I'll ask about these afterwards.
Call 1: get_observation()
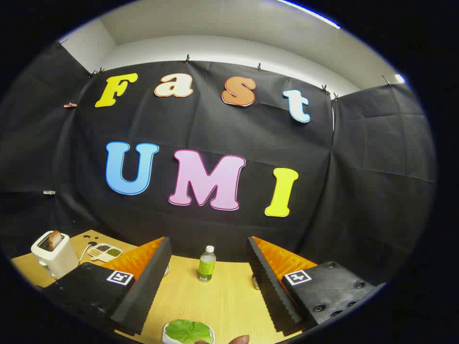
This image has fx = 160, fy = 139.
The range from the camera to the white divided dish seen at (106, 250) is 50.5 centimetres.
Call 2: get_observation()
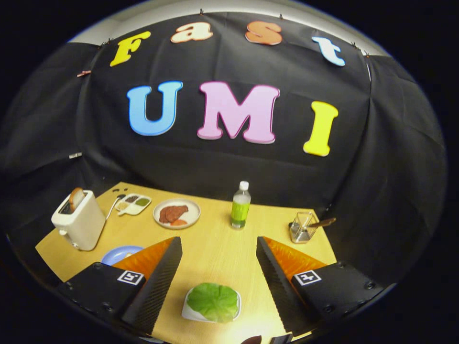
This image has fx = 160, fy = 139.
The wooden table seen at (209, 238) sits 52.0 centimetres from the camera.
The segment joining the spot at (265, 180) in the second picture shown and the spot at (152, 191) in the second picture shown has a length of 63.9 centimetres.
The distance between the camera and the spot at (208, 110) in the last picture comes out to 66.4 centimetres.
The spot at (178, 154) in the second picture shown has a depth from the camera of 77.6 centimetres.
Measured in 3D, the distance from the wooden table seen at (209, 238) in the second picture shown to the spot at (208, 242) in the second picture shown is 1.6 centimetres.
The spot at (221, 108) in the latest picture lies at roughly 65.4 centimetres from the camera.
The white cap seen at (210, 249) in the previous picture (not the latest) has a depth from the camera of 50.9 centimetres.
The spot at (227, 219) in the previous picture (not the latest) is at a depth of 78.5 centimetres.
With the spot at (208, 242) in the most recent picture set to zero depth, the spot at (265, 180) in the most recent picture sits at 28.2 centimetres.
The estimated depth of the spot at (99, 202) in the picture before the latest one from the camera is 70.3 centimetres.
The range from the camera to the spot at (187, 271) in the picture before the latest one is 56.5 centimetres.
